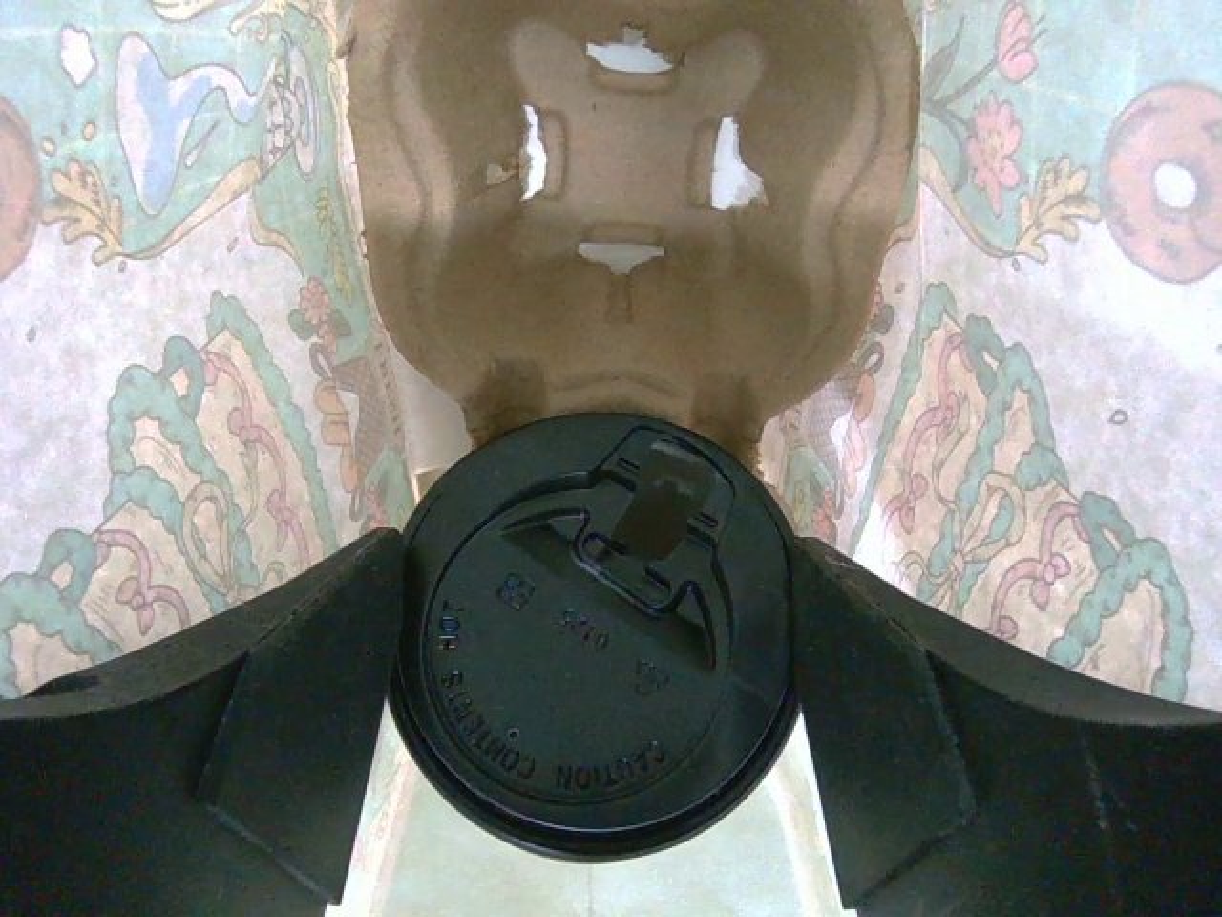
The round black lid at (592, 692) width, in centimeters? 6.6 cm
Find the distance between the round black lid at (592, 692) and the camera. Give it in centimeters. 12.4 cm
